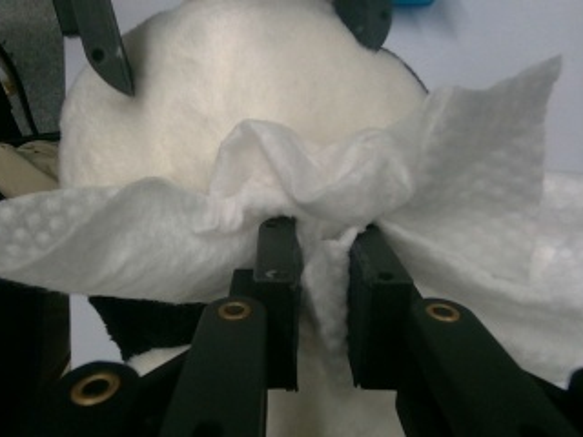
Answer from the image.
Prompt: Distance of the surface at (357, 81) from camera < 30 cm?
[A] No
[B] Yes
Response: [B]

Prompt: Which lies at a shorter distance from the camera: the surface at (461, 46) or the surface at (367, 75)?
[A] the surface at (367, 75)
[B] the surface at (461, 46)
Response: [A]

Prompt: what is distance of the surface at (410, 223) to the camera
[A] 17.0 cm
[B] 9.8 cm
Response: [B]

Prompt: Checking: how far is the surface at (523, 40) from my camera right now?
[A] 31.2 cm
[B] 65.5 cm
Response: [A]

